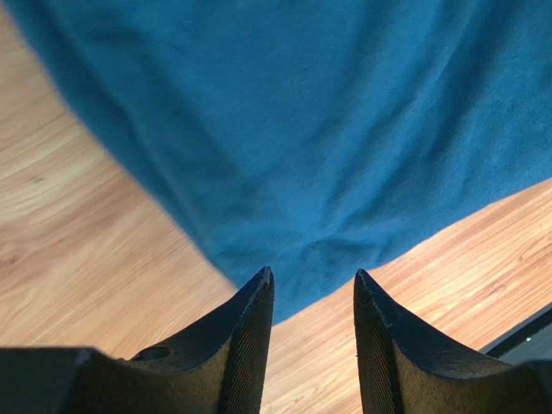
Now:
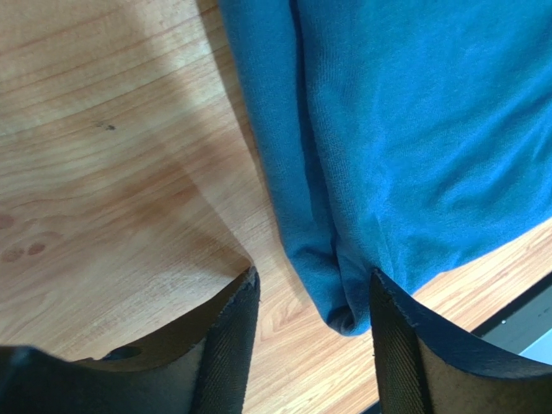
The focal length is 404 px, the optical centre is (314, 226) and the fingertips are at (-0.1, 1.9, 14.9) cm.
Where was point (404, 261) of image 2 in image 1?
[316, 262]
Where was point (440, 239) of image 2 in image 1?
[348, 239]
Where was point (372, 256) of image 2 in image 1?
[280, 259]
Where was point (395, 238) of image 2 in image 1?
[300, 243]
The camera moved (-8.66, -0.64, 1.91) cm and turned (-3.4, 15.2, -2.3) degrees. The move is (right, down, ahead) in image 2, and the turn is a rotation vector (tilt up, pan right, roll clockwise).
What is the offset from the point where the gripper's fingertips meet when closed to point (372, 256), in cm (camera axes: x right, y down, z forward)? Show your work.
Match in image 1: (280, 259)
Lens distortion: small
With the camera's turn undone = (280, 259) rotated by (3.4, -15.2, 2.3) degrees = (166, 232)
Disparity in x = 166 − 372 = -206 px
Pixels from centre = 166 − 314 = -148 px
Depth = (focal length × move right − pixels from centre × move ahead) ÷ disparity = (404 × (-8.66) − (-148) × 1.91) ÷ (-206) = (-3498.64 − (-282.68)) ÷ (-206) = -3215.96 ÷ (-206) = 15.6 cm
Right of the camera = (x − centre x) × depth ÷ focal length = (372 − 314) × 15.6 ÷ 404 = 2.2 cm
Down from the camera = (y − centre y) × depth ÷ focal length = (256 − 226) × 15.6 ÷ 404 = 1.2 cm
From the fingertips = (right, down, depth) − fingertips = (2.2, 1.2, 15.6) − (-0.1, 1.9, 14.9) = (2.3, -0.7, 0.7) cm
Is that point where the fingertips would close? maybe
